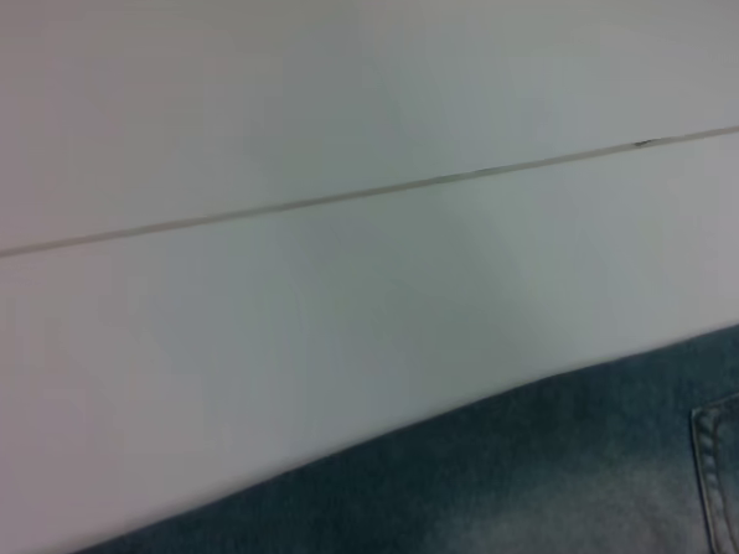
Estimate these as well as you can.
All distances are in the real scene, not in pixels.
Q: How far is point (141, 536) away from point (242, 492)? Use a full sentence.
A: The vector from point (141, 536) to point (242, 492) has a length of 3.4 cm.
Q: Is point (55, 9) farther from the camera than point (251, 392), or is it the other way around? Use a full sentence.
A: Given point (55, 9) and point (251, 392), the farther one from the lens is point (55, 9).
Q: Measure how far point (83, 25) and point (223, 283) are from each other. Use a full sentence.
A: Taking depth into account, point (83, 25) and point (223, 283) are 17.8 cm apart.
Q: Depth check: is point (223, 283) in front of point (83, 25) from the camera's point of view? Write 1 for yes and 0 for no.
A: 1
